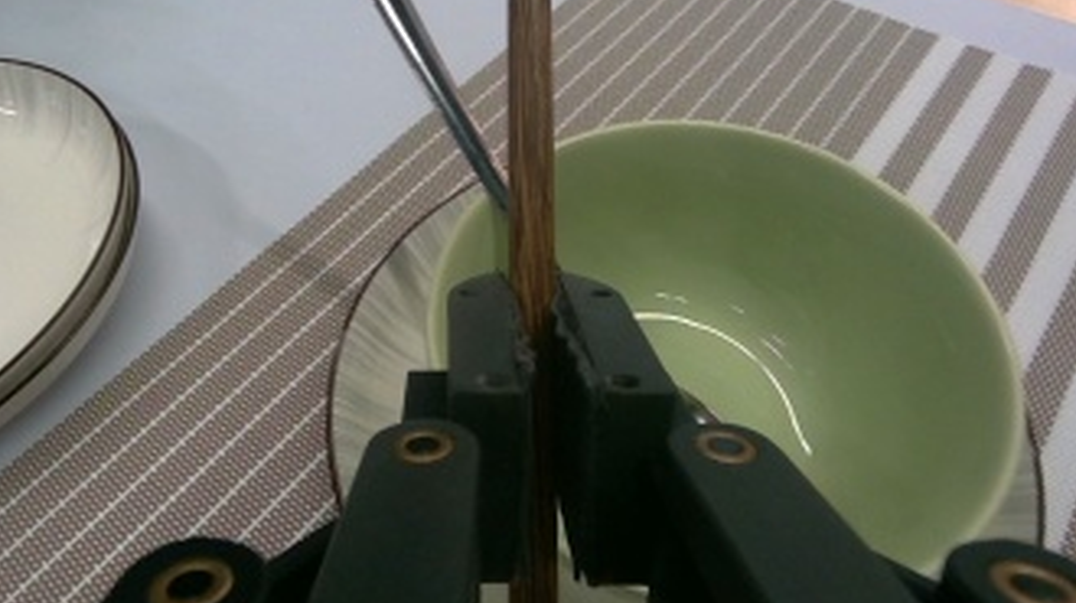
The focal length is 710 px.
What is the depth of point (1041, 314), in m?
0.231
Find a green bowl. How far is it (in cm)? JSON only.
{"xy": [813, 301], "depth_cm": 19.1}
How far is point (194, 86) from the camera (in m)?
0.324
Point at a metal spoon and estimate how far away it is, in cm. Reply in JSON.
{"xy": [458, 122], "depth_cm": 17.2}
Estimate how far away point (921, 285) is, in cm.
16.4
